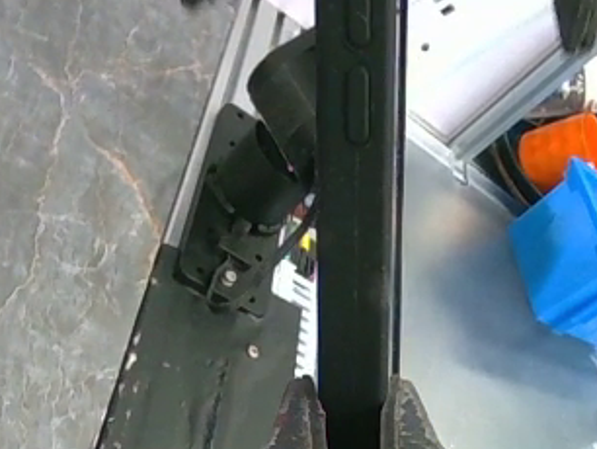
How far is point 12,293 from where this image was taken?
0.425 metres

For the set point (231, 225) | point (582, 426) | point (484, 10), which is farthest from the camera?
point (484, 10)

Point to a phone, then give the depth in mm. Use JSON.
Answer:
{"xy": [359, 116], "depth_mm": 112}

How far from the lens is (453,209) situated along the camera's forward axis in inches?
31.67

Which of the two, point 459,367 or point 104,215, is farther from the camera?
point 459,367

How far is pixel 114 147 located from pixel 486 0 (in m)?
0.413

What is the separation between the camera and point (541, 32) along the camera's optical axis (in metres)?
0.779

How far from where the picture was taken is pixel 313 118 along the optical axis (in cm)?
47.6

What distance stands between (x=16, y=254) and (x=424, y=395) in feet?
1.037

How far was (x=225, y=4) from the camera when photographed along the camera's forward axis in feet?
2.484

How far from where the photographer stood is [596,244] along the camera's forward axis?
2.389ft

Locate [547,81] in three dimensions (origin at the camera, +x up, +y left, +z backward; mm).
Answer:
(150, -261, -796)

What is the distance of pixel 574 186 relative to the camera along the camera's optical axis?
2.544 ft

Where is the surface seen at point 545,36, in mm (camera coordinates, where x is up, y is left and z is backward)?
(193, -254, -782)

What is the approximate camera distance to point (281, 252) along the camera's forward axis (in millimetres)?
571

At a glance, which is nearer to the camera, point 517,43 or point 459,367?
point 459,367

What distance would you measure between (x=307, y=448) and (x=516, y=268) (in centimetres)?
75.3

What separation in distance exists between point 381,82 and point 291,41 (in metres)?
0.388
